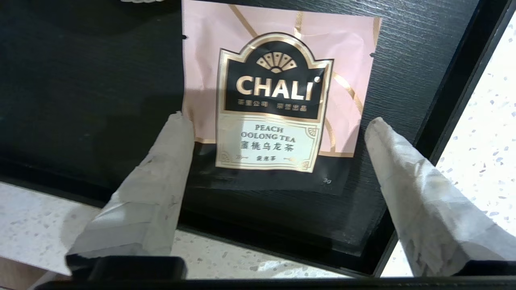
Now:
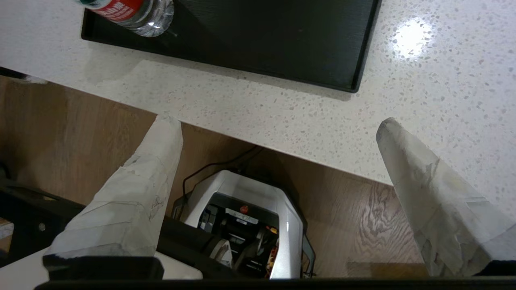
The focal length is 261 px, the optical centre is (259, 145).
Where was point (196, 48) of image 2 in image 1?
[54, 155]
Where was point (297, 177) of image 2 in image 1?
hidden
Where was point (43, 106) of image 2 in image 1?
out of view
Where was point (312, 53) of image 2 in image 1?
[299, 195]
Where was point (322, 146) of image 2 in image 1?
out of view
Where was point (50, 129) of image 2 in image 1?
out of view
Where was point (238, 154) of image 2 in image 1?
hidden
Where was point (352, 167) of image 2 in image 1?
out of view
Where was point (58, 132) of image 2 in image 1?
out of view
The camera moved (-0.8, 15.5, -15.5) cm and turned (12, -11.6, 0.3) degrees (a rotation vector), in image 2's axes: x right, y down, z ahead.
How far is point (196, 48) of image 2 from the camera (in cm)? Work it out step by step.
Match in image 1: (54, 155)
Lens distortion: small
Without the rotation = (54, 155) rotated by (-12, 11.6, -0.3) degrees = (125, 207)
Disparity in y = 207 - 48 = 159 px
Pixels from centre = 207 - 145 = 62 px
Depth = (focal length * move down - pixels from centre * move ahead) / disparity = (261 * 15.5 - 62 * (-15.5)) / 159 = (4045.5 - (-961)) / 159 = 5006.5 / 159 = 31.5 cm
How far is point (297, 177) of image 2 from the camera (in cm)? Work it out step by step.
Match in image 1: hidden, so can't triangulate
Depth by eye: about 114.4 cm
